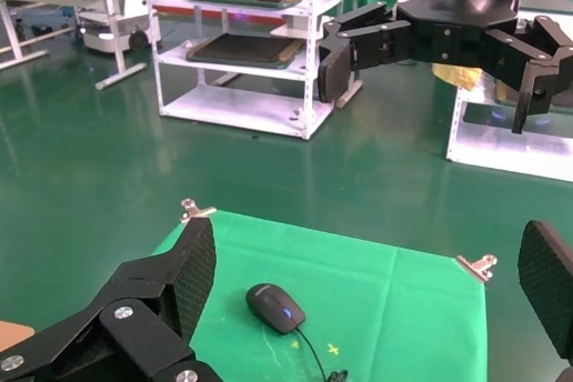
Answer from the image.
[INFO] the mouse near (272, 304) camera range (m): 0.728
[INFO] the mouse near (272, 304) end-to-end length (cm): 9.5
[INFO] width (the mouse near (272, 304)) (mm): 54
